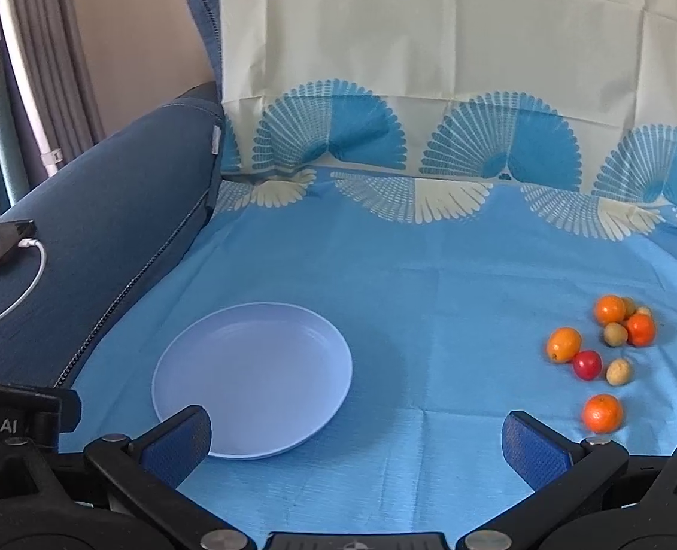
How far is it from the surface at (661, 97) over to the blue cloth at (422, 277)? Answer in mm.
524

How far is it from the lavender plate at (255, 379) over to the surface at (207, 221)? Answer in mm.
385

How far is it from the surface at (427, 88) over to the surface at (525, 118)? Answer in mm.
165

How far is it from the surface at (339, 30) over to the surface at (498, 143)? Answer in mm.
314

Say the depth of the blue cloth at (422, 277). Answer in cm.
54.7

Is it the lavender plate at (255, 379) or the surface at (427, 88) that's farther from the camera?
surface at (427, 88)

